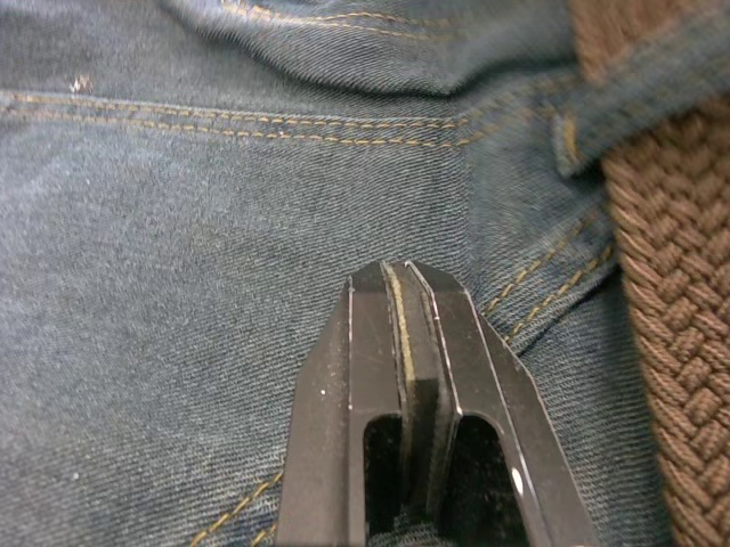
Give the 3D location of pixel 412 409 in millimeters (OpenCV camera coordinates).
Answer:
(7, 19, 60)

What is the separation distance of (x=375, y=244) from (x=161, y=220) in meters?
0.05

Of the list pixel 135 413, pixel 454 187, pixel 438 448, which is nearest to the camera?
pixel 438 448

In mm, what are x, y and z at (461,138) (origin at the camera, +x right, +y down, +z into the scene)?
(25, -34, 113)

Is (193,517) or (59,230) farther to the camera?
(59,230)

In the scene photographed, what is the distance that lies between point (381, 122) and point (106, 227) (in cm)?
7.5

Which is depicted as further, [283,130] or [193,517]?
[283,130]

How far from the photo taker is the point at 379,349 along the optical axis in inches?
2.49

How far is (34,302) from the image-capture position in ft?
0.33

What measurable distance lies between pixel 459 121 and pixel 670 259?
0.06 m

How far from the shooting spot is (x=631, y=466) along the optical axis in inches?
2.95

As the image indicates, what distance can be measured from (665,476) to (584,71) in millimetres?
79

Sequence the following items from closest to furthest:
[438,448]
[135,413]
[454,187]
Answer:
[438,448]
[135,413]
[454,187]

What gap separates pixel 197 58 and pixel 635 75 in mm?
122

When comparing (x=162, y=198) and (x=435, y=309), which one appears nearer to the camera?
(x=435, y=309)

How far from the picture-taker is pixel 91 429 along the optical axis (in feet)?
0.27

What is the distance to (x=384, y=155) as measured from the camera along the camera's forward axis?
4.50 inches

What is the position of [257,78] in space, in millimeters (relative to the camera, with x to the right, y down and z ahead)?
(-31, -57, 130)

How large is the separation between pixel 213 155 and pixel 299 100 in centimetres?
2.8

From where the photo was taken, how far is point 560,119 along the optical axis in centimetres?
9.8

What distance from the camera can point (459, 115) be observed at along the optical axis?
0.377 feet

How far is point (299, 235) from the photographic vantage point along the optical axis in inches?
4.22

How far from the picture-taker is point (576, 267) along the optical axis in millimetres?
88
